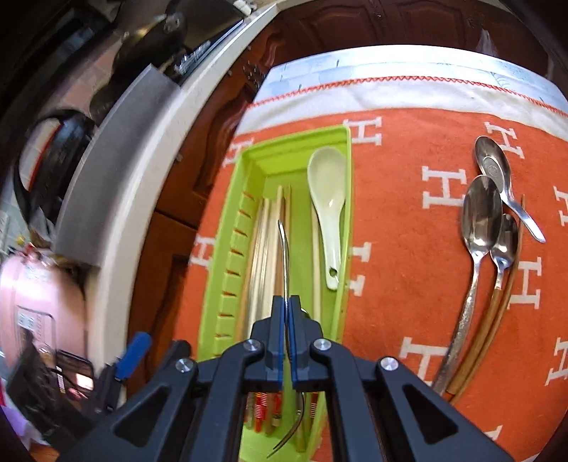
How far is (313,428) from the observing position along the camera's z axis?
104mm

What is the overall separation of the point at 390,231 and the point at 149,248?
0.309 meters

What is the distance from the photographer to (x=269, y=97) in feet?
1.010

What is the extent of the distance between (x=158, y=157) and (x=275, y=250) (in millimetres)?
218

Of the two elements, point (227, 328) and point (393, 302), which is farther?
point (227, 328)

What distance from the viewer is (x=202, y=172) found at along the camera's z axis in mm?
349

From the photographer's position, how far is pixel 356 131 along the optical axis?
20.6 cm

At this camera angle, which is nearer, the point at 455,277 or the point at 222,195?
the point at 455,277

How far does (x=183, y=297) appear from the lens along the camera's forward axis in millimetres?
258

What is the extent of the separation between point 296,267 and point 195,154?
0.275 meters

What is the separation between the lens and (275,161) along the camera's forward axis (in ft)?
0.717

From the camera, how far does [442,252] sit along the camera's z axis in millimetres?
138

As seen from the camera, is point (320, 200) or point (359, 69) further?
point (359, 69)

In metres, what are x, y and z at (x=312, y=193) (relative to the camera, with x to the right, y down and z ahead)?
(0.024, -0.043, 0.180)

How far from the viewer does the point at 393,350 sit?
5.37 inches

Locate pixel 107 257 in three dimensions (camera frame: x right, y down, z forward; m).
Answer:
(-0.247, 0.017, 0.227)

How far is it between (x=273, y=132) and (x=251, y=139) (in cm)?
3.5

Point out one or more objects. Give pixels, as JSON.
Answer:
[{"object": "fork", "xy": [284, 248]}]
